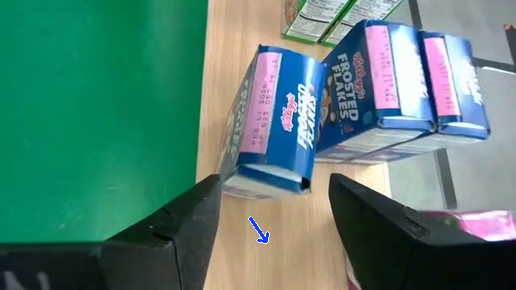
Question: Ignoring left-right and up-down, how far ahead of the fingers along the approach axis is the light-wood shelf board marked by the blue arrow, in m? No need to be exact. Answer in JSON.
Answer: {"value_m": 0.09}

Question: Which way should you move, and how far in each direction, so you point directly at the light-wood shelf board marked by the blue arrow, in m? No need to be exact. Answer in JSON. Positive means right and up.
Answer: {"right_m": 0.00, "up_m": -0.11}

